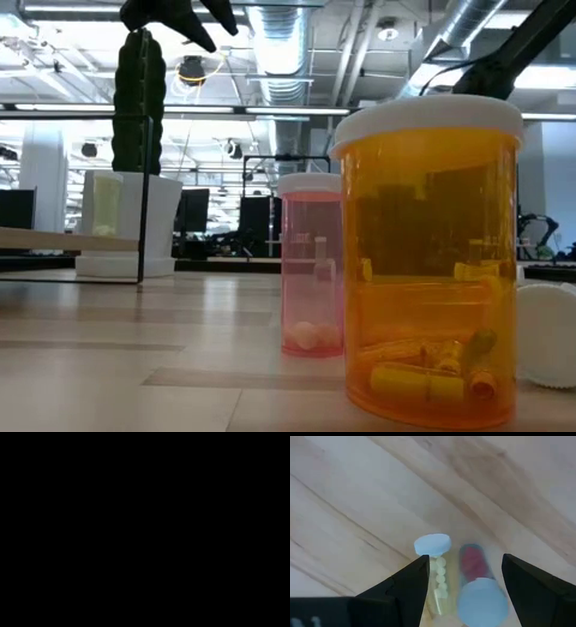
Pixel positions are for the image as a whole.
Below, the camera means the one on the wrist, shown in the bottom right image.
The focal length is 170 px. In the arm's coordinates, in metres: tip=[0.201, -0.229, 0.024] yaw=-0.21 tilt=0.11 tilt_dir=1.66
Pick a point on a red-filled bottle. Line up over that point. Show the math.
Red-filled bottle: pixel (474, 569)
Spot straight below the gripper: (466, 561)
Error right in the picture ≈ 0.005 m
Error up in the picture ≈ -0.004 m
Picture right, in the arm's axes = (cos(yaw), sin(yaw)) = (cos(-0.21), sin(-0.21)) = (0.978, -0.208)
Picture up, in the arm's axes = (-sin(yaw), cos(yaw)) = (0.208, 0.978)
Move = error right * picture right + error up * picture up = 0.005 * (0.978, -0.208) + (-0.004) * (0.208, 0.978) = (0.004, -0.005) m
Goal = tip + move = (0.201, -0.229) + (0.004, -0.005) = (0.205, -0.234) m
Length of the move = sqrt(0.004^2 + (-0.005)^2) = 0.006 m
Lined up before the move (within 0.02 m)? 0.006 < 0.02, so yes
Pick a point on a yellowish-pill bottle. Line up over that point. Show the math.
Yellowish-pill bottle: pixel (436, 571)
Spot straight below the gripper: (466, 561)
Error right in the picture ≈ -0.022 m
Error up in the picture ≈ -0.021 m
Picture right, in the arm's axes = (cos(yaw), sin(yaw)) = (cos(-0.21), sin(-0.21)) = (0.978, -0.208)
Picture up, in the arm's axes = (-sin(yaw), cos(yaw)) = (0.208, 0.978)
Move = error right * picture right + error up * picture up = -0.022 * (0.978, -0.208) + (-0.021) * (0.208, 0.978) = (-0.026, -0.016) m
Goal = tip + move = (0.201, -0.229) + (-0.026, -0.016) = (0.175, -0.245) m
Length of the move = sqrt((-0.026)^2 + (-0.016)^2) = 0.031 m
Lined up before the move (within 0.02 m)? 0.031 >= 0.02, so no
